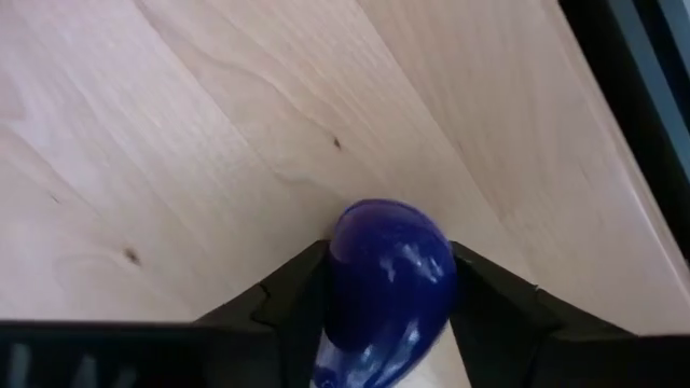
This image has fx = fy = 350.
Camera distance of the purple toy vegetable at (390, 285)?
[A] 14.6 centimetres [B] 8.0 centimetres
Answer:
B
Find the real distance, not the image one, between the point at (628, 77) and the wooden worktop at (217, 129).
[A] 11.4 centimetres [B] 19.9 centimetres
Answer:
A
Between the point at (259, 236) and the purple toy vegetable at (390, 285), how far is it?
[A] 0.5 centimetres [B] 4.1 centimetres [C] 2.1 centimetres [D] 1.1 centimetres
Answer:
B
Depth of the point at (259, 236) from the viewer?
[A] 4.7 centimetres [B] 3.3 centimetres [C] 9.9 centimetres [D] 6.8 centimetres
Answer:
C
How far is it from the point at (113, 112) over to the point at (240, 227)?
[A] 9.3 centimetres [B] 4.3 centimetres
Answer:
B
How far is the wooden worktop at (217, 129) from where the picture was taken?
[A] 17.3 centimetres [B] 9.1 centimetres [C] 4.8 centimetres [D] 33.0 centimetres
Answer:
B
Q: distance between the point at (96, 276) and the point at (646, 185)?
[A] 9.3 centimetres [B] 16.7 centimetres
Answer:
B
Does the point at (96, 276) sit beyond the 4.6 centimetres mark from the camera?
[A] No [B] Yes
Answer:
B
